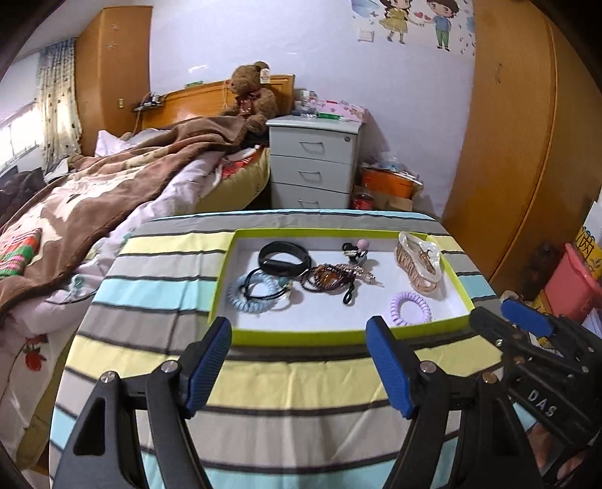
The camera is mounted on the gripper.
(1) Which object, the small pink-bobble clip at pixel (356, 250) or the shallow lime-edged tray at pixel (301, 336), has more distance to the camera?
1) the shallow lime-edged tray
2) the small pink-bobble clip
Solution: 2
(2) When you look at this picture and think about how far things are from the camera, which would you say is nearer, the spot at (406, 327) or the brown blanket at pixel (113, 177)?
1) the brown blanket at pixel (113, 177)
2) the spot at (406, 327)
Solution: 2
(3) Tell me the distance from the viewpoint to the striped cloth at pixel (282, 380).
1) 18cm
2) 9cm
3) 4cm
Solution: 1
